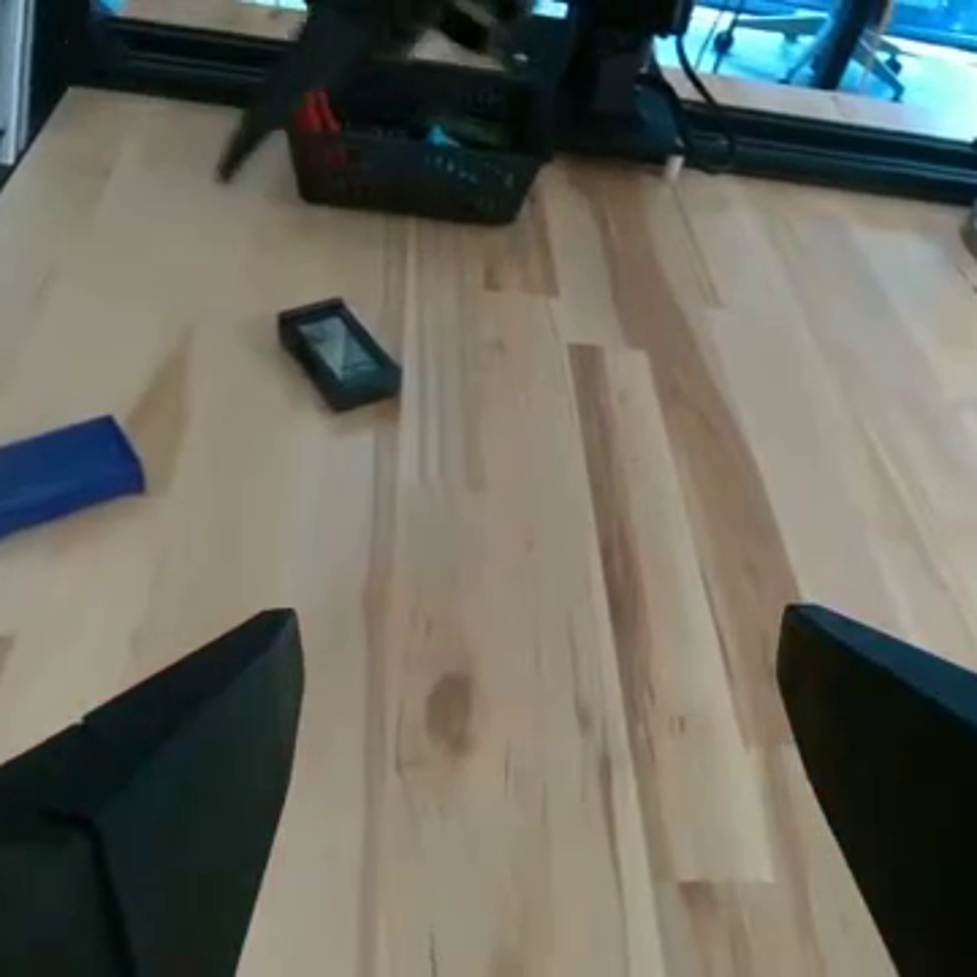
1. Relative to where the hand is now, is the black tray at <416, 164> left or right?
Left.
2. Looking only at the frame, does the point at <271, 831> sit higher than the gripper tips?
No.
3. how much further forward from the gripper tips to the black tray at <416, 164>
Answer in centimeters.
Roughly 43.9 centimeters.
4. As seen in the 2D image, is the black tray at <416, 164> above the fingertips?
Yes.
